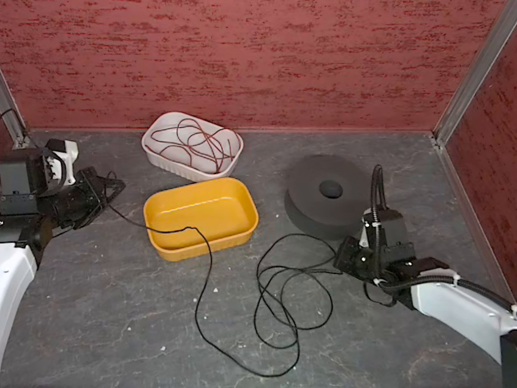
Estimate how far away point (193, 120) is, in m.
1.189
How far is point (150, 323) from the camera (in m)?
0.901
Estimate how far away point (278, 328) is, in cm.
89.6
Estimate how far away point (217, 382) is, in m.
0.833
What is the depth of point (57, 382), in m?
0.831
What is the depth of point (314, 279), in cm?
95.8
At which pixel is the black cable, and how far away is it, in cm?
(245, 371), 83.7 cm
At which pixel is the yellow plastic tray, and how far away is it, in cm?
(224, 212), 106.8 cm
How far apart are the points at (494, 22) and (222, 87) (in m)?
0.638
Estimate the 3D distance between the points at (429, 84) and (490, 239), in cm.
41.2
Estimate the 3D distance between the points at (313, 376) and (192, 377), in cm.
22.9
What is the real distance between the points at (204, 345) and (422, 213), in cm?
61.7
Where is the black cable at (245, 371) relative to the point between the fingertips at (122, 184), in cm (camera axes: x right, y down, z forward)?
22.6, 35.2, 3.6
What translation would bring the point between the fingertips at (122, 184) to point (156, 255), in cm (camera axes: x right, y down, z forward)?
3.9, 16.3, 18.7
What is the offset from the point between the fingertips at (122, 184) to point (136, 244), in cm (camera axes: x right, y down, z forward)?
-1.2, 14.2, 22.0
